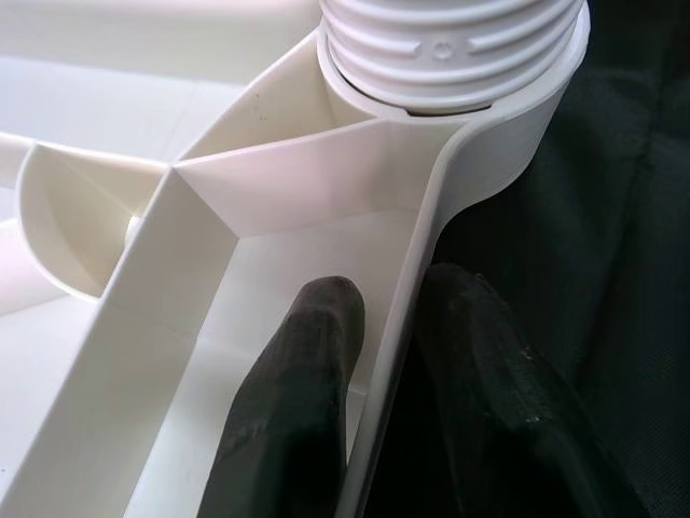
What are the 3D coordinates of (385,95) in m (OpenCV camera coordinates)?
(0.005, -0.034, 0.090)

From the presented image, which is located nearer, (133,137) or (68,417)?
(68,417)

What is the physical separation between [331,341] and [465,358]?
0.066 ft

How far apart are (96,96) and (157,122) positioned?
34mm

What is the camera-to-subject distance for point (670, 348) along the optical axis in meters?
0.100

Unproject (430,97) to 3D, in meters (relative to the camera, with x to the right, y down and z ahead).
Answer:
(0.014, -0.032, 0.088)

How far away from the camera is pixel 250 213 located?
0.130 meters

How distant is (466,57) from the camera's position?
0.080 m

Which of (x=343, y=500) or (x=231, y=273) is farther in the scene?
(x=231, y=273)

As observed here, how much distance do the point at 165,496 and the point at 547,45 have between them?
0.130 m

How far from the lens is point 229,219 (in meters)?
0.133

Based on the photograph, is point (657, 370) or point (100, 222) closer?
point (657, 370)

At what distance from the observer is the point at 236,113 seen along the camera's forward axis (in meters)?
0.122

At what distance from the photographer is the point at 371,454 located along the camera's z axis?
0.071 metres

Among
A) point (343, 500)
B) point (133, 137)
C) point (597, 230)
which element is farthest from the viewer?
point (133, 137)

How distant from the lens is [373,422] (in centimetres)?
7.0

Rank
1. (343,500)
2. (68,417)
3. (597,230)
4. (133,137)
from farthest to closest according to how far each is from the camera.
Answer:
(133,137) > (597,230) > (68,417) > (343,500)

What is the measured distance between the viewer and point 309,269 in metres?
0.128

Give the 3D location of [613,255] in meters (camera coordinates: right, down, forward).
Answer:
(0.064, -0.001, 0.112)

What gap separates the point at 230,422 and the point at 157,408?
0.221 feet

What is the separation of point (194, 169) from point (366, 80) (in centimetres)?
5.3

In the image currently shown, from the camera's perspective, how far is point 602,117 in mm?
131

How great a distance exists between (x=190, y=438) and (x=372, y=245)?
0.071m
